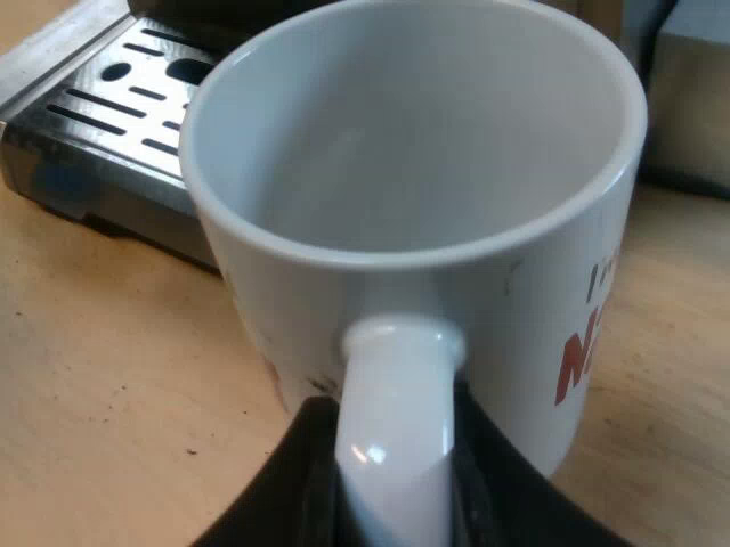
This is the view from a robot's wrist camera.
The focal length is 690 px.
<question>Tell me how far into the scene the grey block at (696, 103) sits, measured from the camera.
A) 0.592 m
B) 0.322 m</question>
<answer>B</answer>
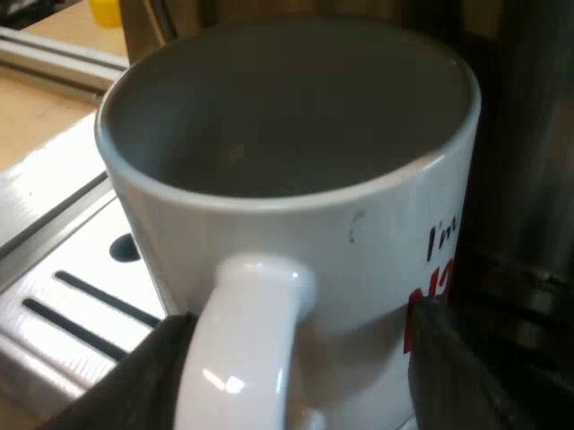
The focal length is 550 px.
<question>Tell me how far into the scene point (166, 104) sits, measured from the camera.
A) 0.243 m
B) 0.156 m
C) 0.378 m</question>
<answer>B</answer>
